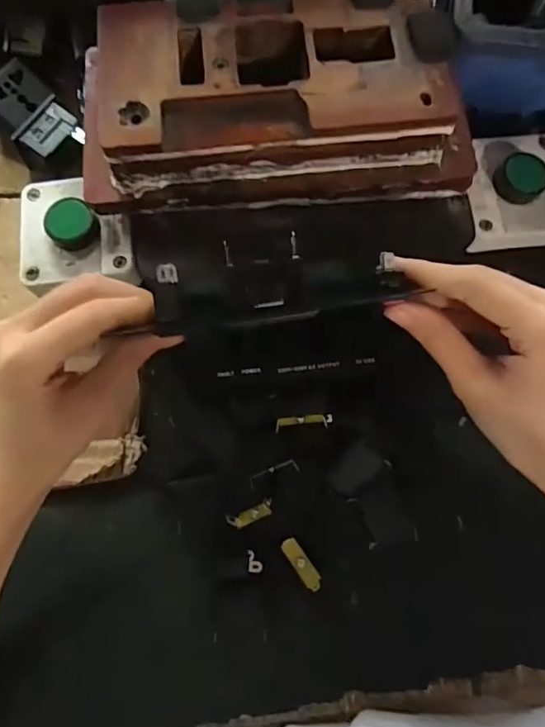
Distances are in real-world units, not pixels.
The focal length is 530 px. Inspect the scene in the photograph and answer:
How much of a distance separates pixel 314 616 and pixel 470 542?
0.10m

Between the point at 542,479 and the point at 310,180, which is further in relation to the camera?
the point at 310,180

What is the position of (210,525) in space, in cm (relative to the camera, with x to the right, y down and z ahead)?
(-3.7, 9.5, 31.9)

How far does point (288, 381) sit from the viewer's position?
31.7cm

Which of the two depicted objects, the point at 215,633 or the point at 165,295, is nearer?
the point at 165,295

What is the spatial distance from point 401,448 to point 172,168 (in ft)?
0.68

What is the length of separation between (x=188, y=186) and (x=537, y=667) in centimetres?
33.5

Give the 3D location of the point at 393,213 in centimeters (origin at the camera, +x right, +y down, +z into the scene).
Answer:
(6.9, -8.6, 29.7)

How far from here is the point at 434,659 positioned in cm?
31.7

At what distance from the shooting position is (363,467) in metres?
0.32

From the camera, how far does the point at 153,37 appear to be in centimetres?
26.4

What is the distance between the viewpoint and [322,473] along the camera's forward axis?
32.1 centimetres

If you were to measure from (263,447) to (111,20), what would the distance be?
0.821 ft

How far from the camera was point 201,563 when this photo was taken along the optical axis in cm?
31.8

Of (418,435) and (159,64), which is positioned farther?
(418,435)

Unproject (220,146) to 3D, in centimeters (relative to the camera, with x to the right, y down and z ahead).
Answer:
(-2.6, -10.9, 25.8)

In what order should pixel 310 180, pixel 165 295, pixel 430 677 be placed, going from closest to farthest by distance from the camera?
pixel 165 295, pixel 310 180, pixel 430 677

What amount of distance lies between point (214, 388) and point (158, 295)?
10.7cm

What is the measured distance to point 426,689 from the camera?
31.3cm

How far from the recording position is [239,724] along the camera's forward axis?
30.9 cm

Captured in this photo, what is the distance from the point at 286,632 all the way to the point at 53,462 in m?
0.17

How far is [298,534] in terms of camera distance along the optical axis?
0.32 m

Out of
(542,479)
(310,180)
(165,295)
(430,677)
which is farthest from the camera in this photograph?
(430,677)
